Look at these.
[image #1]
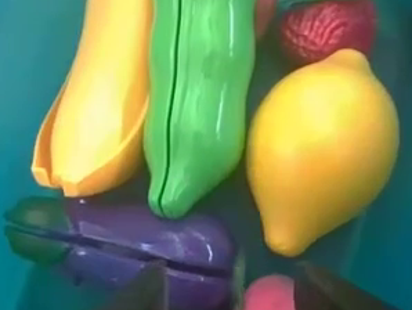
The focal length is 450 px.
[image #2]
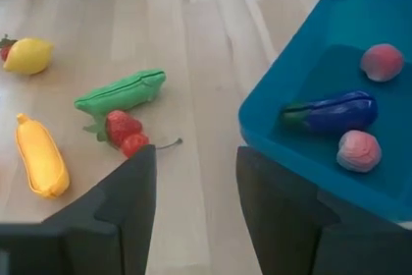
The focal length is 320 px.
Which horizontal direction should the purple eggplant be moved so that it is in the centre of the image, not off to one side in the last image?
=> left
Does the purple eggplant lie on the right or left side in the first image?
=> left
